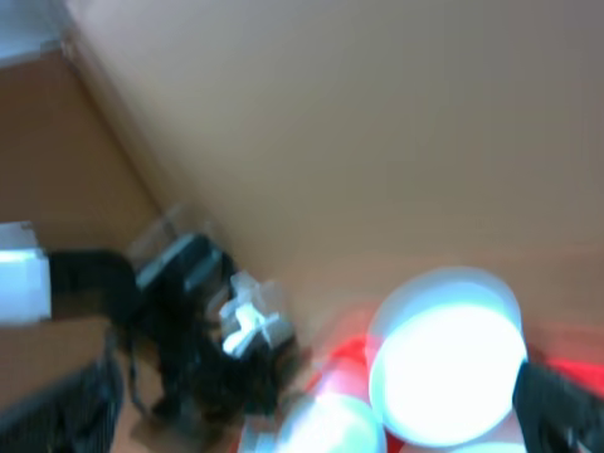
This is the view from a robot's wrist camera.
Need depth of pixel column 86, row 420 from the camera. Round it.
About 8 cm.
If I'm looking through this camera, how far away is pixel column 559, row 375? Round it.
About 8 cm.
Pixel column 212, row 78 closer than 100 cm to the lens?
Yes.
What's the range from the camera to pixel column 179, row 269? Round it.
About 39 cm.
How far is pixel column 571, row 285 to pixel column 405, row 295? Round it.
About 22 cm.
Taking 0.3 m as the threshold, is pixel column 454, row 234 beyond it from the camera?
Yes.
